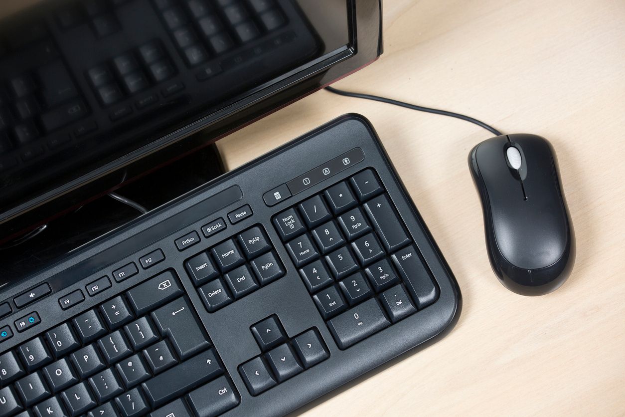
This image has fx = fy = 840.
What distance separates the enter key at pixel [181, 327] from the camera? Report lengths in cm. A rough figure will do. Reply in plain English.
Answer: 52 cm, roughly.
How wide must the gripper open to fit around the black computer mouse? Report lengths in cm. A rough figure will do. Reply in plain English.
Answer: Looks like 5 cm.
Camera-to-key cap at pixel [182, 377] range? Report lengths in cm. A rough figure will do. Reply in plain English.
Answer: Maybe 51 cm.
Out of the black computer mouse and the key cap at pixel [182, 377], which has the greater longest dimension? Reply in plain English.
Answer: The black computer mouse, in real size.
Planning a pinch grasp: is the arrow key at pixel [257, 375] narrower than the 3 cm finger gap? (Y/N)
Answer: Y
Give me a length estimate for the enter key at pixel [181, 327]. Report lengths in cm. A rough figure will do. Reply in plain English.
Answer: I'd guess 4 cm.
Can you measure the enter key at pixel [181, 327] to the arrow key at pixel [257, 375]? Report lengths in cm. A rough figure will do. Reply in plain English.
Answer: I'd say 6 cm.
